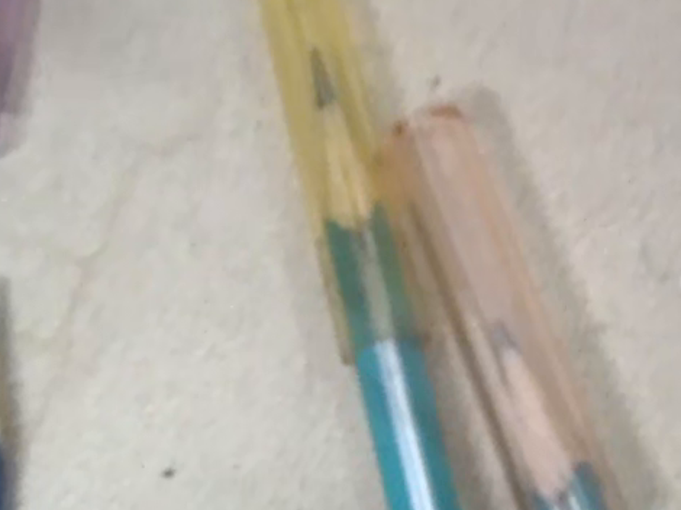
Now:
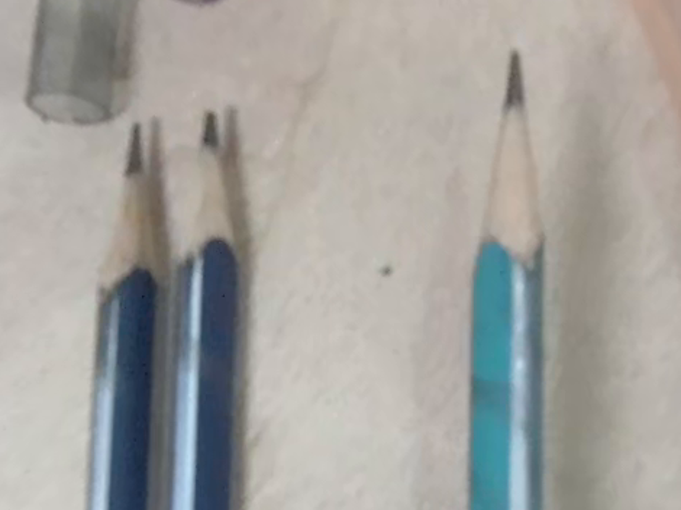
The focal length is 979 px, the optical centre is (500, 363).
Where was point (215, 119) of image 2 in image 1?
out of view
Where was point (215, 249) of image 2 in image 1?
out of view
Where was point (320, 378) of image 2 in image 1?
out of view
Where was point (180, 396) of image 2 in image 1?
out of view
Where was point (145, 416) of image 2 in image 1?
out of view
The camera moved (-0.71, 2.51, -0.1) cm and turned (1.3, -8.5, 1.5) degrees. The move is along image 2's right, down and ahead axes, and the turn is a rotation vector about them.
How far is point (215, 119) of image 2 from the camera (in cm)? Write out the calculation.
Same point in image 1: out of view, so can't triangulate
Depth ≈ 12.2 cm
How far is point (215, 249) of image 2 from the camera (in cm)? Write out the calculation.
Same point in image 1: out of view, so can't triangulate
Depth ≈ 11.7 cm
